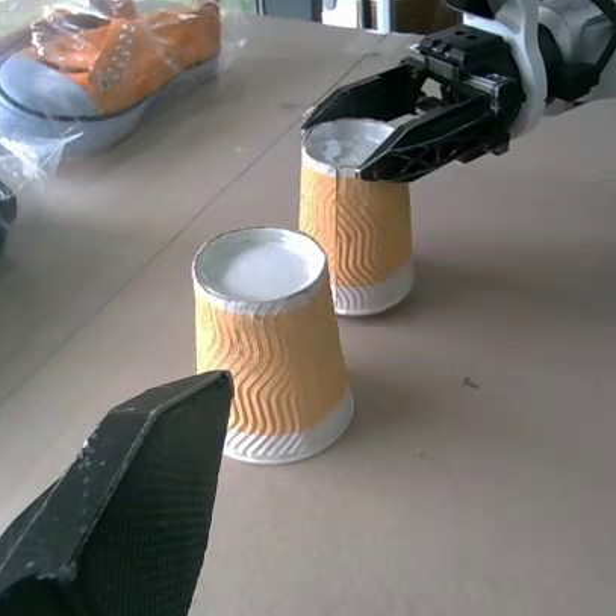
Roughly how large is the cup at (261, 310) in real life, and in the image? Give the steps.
True size ≈ 10.3 cm
Opposite edges: (246, 228), (289, 462)
Apparent size = sqrt((289 - 246)^2 + (462 - 228)^2) = 238 px
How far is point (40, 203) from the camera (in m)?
0.426
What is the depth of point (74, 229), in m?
0.403
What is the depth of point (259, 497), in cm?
25.2
